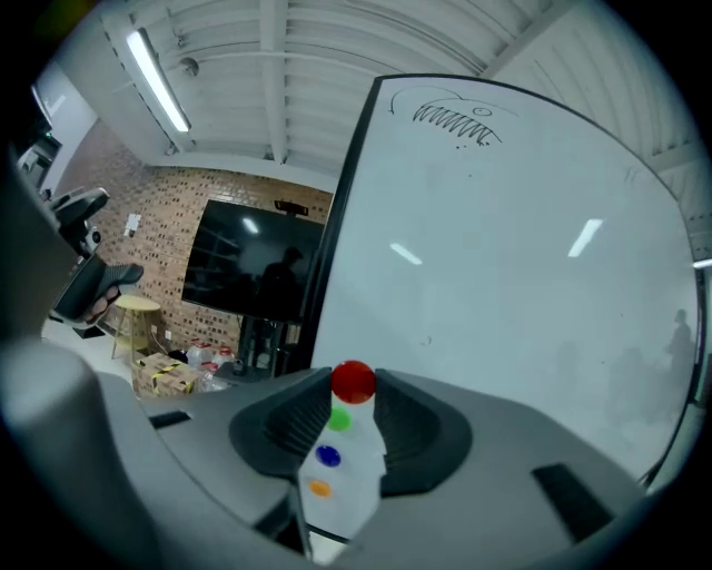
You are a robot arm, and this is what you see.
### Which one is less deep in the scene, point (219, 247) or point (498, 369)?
point (498, 369)

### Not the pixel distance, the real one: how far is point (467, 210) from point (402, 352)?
5.9 in

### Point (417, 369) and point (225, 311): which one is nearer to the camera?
point (417, 369)

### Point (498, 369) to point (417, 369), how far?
2.9 in

